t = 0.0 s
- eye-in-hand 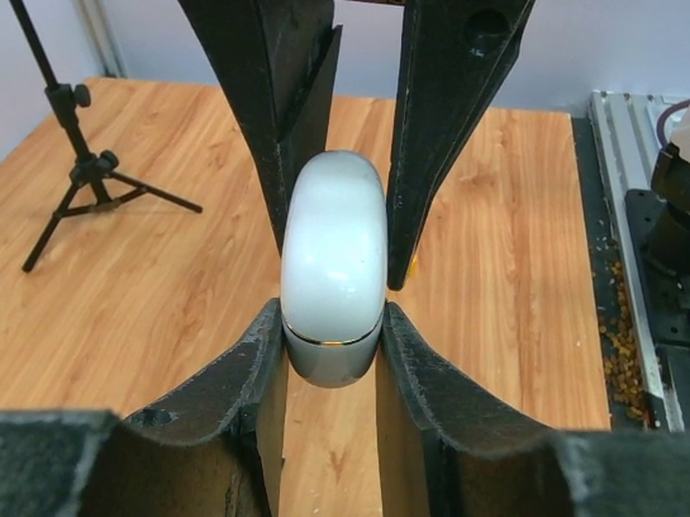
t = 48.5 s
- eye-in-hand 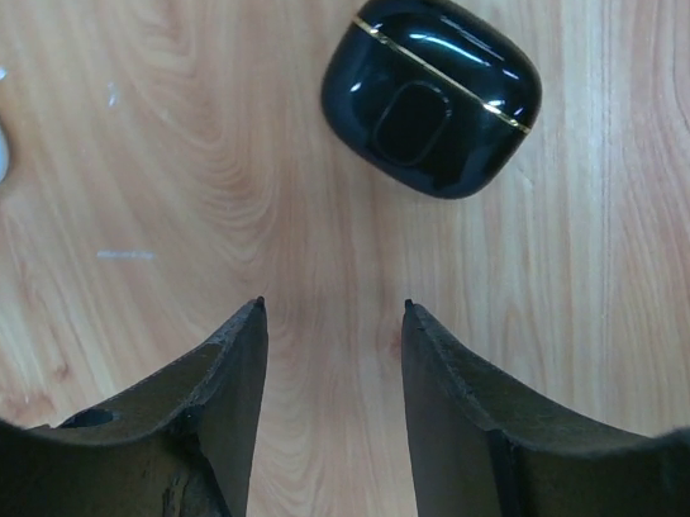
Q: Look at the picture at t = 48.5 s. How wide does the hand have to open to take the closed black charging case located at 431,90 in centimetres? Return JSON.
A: {"result_cm": 5}
